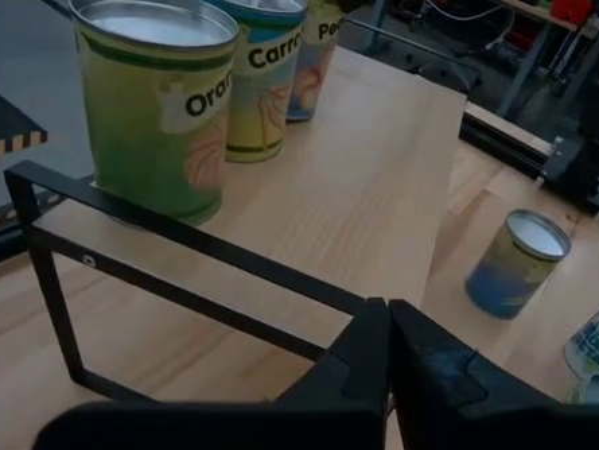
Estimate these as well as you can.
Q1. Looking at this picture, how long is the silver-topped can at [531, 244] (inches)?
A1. 4.5 in

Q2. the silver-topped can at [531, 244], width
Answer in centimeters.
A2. 6.1 cm

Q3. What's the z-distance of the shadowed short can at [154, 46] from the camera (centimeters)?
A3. 17.0 cm

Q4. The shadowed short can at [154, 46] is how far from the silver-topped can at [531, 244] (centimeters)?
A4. 35.1 cm

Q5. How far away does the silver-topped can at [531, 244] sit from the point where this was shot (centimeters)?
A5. 40.8 cm

